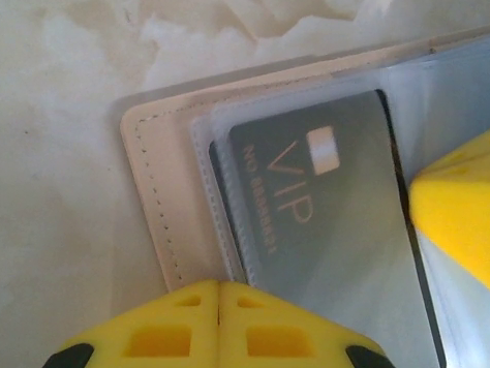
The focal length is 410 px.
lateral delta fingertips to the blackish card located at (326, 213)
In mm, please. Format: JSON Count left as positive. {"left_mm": -28}
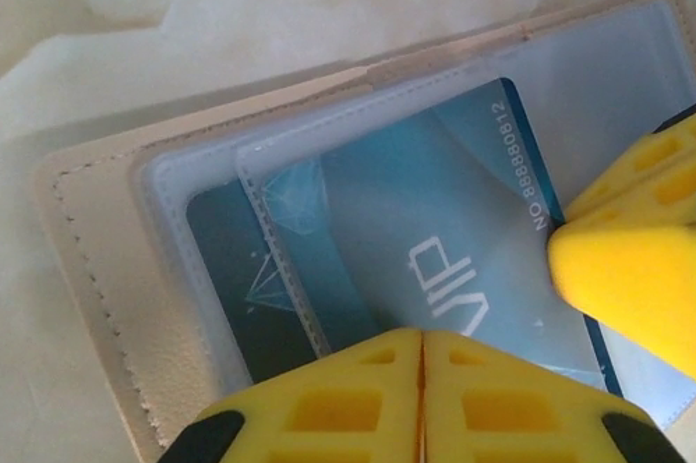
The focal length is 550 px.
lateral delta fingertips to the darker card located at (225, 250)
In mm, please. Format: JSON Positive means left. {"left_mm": 31}
